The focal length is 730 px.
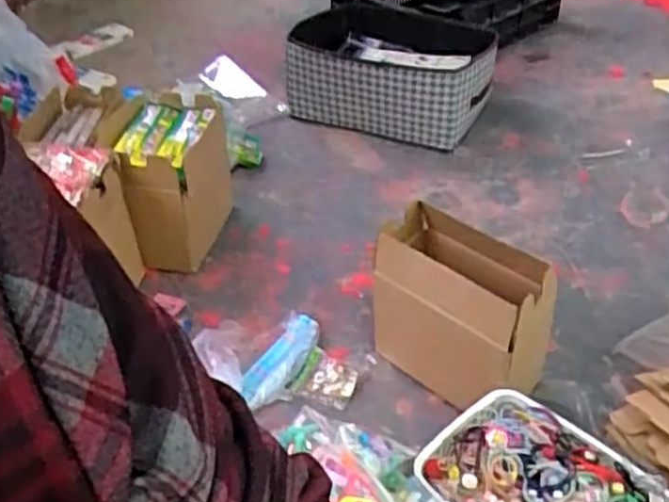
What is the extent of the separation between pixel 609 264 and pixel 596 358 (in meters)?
0.263

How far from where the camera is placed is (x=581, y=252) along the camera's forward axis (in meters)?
1.287

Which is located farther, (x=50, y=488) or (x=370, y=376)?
(x=370, y=376)

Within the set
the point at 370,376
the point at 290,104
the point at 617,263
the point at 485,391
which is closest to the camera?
the point at 485,391

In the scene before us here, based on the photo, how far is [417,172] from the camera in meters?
1.491

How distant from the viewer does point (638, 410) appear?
0.932 m

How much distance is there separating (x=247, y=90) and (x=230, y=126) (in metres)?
0.422

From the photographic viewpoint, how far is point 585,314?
44.73 inches

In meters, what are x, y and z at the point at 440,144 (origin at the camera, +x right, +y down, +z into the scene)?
(0.233, -0.233, 1.585)

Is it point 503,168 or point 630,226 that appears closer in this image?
point 630,226

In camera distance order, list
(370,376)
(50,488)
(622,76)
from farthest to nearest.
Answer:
(622,76), (370,376), (50,488)

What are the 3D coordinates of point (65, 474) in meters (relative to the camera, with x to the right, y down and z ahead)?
(-0.075, 0.062, 0.209)

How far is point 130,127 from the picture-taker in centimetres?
142.3

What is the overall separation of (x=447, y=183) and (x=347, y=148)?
312mm

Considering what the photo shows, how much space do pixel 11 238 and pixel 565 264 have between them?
1141 millimetres

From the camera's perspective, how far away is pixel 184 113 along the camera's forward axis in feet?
4.505

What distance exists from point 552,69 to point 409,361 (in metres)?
0.925

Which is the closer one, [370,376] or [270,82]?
[370,376]

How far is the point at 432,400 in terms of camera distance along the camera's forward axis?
103.4 centimetres

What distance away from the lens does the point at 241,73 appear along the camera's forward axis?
2.058m

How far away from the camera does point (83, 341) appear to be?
21.1cm

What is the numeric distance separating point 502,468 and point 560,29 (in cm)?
132.5

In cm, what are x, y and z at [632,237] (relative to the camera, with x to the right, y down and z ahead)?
(53.7, -2.4, 128.3)
